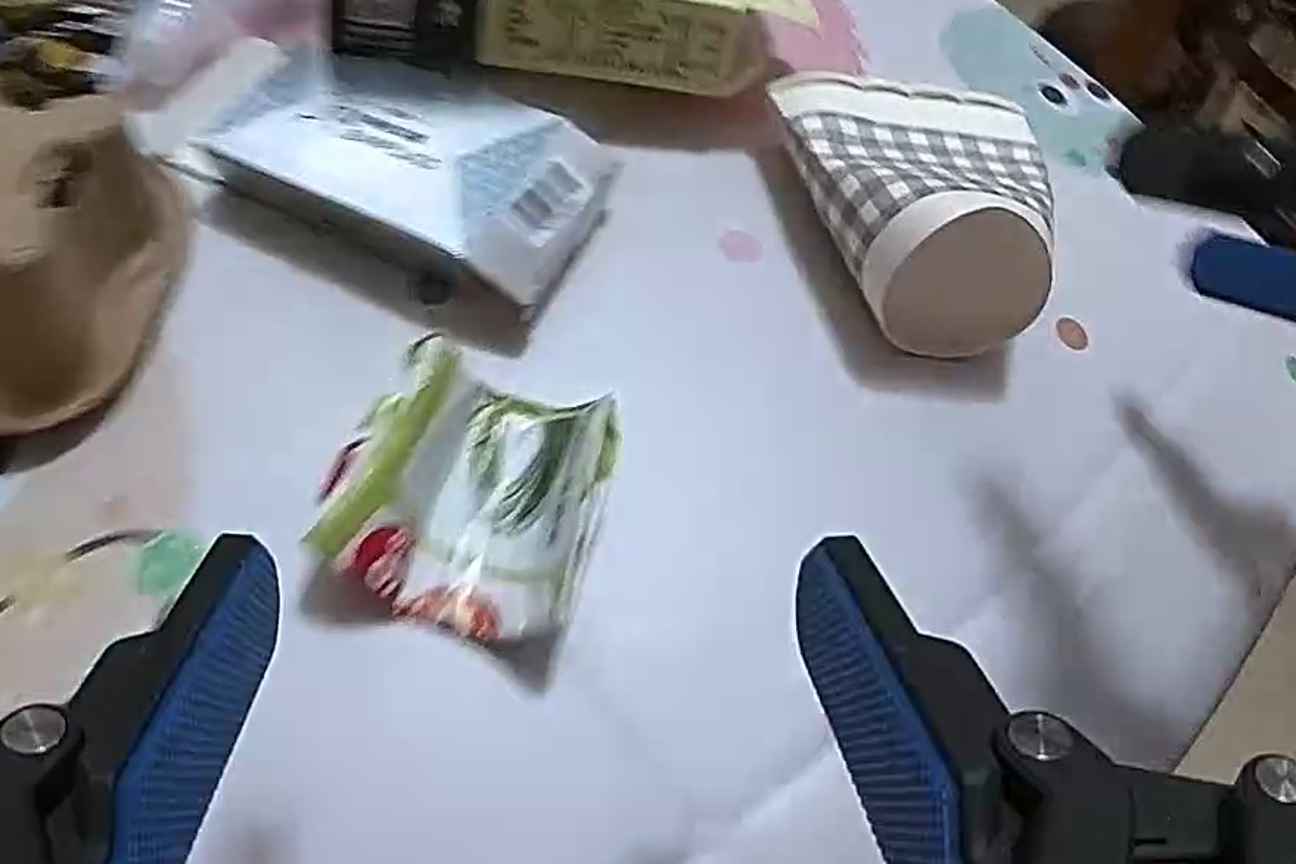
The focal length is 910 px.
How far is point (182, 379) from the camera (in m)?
0.22
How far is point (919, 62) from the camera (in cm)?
32.7
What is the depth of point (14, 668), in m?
0.17
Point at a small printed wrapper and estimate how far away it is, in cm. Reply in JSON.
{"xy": [459, 503], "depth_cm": 20.0}
